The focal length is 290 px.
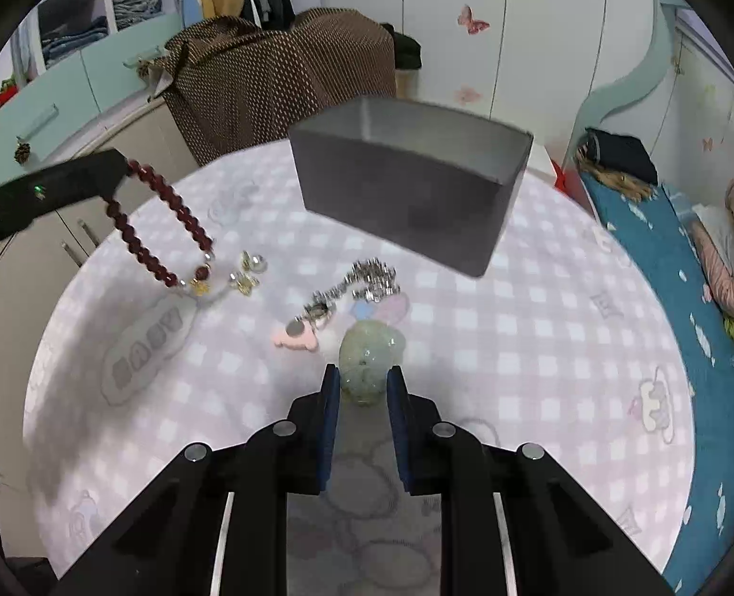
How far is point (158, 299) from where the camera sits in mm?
172

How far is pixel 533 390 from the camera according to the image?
126 millimetres

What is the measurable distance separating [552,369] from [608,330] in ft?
0.193

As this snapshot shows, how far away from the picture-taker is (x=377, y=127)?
22.3cm

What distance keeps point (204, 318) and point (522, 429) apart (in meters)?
0.186

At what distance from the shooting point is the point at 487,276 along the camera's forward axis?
0.557 ft

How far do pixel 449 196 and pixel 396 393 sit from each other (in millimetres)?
98

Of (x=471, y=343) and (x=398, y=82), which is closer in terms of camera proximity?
(x=471, y=343)

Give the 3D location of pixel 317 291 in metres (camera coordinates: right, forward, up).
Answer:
(-0.029, 0.169, 0.004)

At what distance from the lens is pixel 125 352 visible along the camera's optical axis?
14.7cm

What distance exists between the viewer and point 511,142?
16.9cm

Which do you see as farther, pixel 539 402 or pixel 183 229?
pixel 183 229

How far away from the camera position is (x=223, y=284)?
17.6cm

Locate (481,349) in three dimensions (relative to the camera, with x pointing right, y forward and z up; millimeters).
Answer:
(59, 142, -26)

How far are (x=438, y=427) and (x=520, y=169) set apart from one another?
0.411ft

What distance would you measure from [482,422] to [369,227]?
135 mm

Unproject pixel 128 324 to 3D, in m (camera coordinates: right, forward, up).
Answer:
(-0.173, 0.160, -0.019)

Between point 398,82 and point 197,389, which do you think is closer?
point 197,389

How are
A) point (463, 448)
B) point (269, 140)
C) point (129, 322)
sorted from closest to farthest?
point (463, 448) → point (129, 322) → point (269, 140)

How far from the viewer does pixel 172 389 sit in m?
0.133

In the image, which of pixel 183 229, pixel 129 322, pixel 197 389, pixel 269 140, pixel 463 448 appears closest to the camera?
pixel 463 448

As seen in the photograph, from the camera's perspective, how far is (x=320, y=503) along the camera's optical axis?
10.2 cm

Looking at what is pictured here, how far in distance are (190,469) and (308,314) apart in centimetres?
10.7
